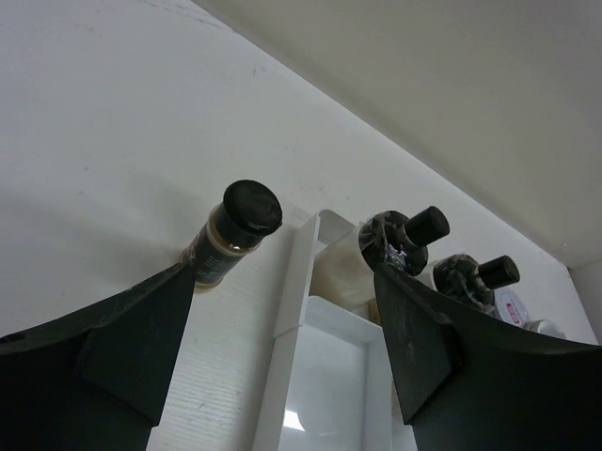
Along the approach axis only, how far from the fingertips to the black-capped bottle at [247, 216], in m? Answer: 0.067 m
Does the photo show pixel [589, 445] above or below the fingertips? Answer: below
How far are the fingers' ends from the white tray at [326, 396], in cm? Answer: 20.5 cm
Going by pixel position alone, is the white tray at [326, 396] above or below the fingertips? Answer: below
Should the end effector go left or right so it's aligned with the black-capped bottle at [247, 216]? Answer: left
